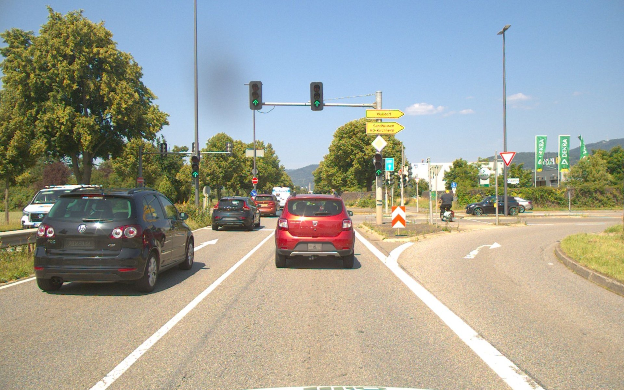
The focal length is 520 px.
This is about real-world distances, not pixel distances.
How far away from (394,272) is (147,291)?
4.93 meters

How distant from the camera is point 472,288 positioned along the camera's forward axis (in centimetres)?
886

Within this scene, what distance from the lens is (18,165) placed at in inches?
1434

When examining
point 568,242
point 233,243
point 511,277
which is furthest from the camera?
point 233,243

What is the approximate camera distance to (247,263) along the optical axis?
11.9 metres

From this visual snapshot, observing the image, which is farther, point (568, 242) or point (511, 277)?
point (568, 242)

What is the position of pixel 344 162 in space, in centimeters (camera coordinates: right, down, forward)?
(411, -430, 7898)

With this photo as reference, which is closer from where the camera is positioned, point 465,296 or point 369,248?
point 465,296

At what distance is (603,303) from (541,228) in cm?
1821

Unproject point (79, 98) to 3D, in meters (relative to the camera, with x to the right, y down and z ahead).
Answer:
(-20.98, -7.85, 46.40)

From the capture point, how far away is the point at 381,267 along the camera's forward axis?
36.9 feet

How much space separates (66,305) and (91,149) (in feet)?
128

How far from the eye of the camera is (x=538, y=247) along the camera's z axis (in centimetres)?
1617

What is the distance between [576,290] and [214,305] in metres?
5.97

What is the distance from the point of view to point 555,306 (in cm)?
738

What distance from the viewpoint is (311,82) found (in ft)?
88.1

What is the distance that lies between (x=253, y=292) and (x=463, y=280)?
395 centimetres

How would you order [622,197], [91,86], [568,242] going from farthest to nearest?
1. [622,197]
2. [91,86]
3. [568,242]

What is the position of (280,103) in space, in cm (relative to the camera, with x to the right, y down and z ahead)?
(-188, -438, 2727)

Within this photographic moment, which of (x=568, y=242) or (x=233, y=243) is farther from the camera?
(x=233, y=243)

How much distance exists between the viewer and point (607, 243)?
48.1 feet

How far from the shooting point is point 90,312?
6.95 metres

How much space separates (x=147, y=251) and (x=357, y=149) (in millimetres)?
70112
